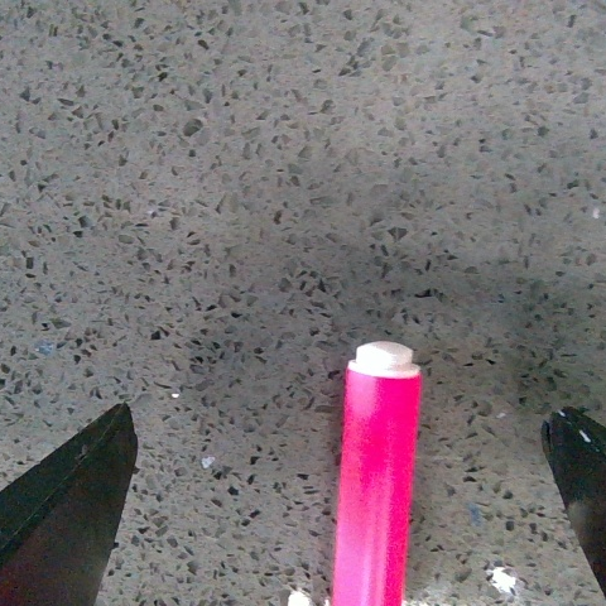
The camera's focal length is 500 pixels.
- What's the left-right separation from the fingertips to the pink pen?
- 0.01 metres right
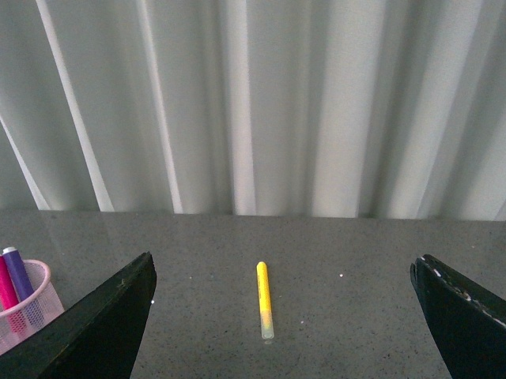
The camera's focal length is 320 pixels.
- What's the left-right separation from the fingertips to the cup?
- 0.25 metres left
